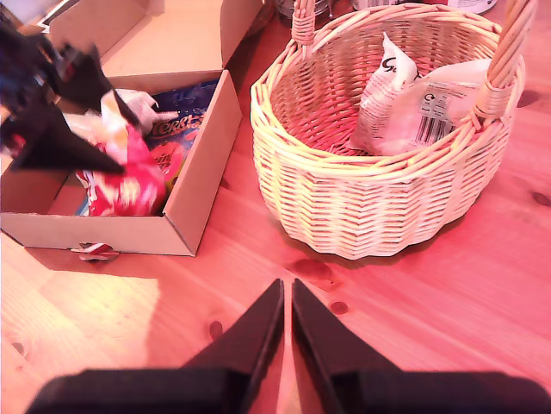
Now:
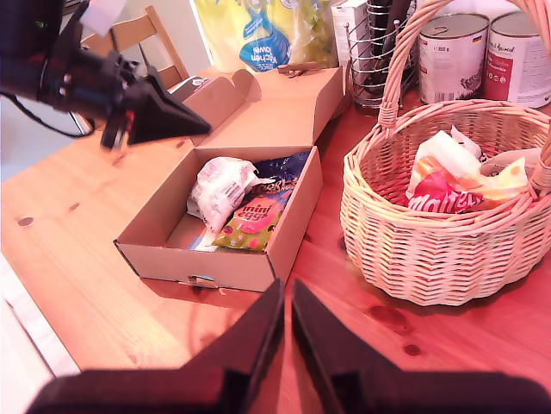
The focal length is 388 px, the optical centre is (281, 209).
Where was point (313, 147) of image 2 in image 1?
[223, 72]
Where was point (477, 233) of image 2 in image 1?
[410, 179]
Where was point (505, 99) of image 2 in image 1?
[443, 3]
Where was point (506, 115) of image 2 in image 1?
[442, 22]
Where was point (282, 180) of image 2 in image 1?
[189, 116]
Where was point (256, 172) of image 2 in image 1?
[155, 106]
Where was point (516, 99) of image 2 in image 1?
[456, 4]
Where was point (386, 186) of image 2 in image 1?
[309, 119]
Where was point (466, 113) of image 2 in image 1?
[396, 22]
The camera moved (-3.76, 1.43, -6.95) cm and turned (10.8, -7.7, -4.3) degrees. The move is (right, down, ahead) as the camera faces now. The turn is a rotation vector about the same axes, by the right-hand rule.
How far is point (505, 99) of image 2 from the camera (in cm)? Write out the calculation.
In image 1: (443, 3)
Lens distortion: small
With the camera's turn undone = (443, 3) rotated by (-10.8, 7.7, 4.3) degrees = (505, 93)
Disparity in y = 93 - 99 = -6 px, too small to triangulate
Depth ≈ 59.1 cm
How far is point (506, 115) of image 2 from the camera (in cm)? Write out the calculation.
In image 1: (442, 22)
Lens distortion: small
With the camera's turn undone = (442, 22) rotated by (-10.8, 7.7, 4.3) degrees = (505, 110)
Disparity in y = 110 - 115 = -5 px, too small to triangulate
Depth ≈ 40.0 cm
